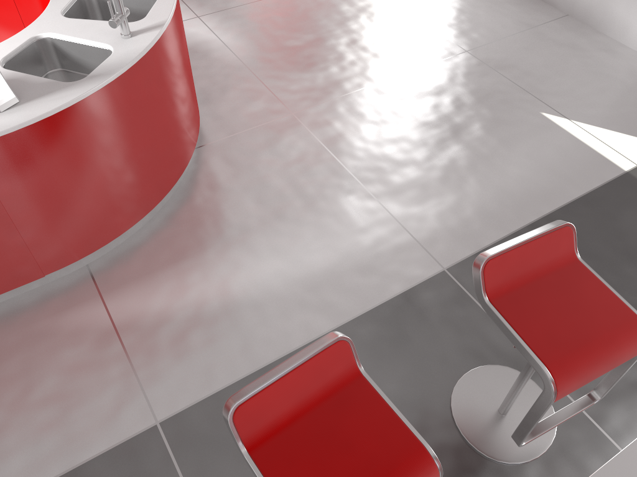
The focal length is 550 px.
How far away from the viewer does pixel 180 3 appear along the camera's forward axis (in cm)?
456

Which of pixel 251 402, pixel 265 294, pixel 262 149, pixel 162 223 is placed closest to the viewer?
pixel 251 402

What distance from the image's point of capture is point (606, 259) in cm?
280

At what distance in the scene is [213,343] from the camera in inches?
96.4

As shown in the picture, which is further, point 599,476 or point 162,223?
point 162,223

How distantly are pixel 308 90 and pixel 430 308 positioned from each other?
1.86 m

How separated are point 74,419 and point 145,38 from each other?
1.66 m

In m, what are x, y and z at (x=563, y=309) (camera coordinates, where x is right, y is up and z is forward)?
(0.76, -0.22, 1.70)

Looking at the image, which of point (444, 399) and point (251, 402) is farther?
point (444, 399)

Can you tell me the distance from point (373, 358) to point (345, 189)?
1075 millimetres

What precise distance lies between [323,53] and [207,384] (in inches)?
106

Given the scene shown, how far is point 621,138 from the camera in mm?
3446

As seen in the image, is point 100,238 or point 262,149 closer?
point 100,238

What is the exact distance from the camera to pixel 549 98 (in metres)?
3.72

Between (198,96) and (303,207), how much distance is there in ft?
4.13

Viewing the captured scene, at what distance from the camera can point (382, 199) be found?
10.1 ft

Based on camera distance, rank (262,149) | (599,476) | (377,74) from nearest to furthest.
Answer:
(599,476) → (262,149) → (377,74)

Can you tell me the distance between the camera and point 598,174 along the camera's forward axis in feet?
10.6

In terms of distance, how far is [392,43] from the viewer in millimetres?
4172

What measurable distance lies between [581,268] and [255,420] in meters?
1.16

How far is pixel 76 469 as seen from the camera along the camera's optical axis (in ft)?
6.85

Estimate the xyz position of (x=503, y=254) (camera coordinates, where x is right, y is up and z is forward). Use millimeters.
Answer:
(574, -49, 1712)

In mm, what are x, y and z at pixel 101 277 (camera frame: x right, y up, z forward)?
(-1054, -192, 2683)
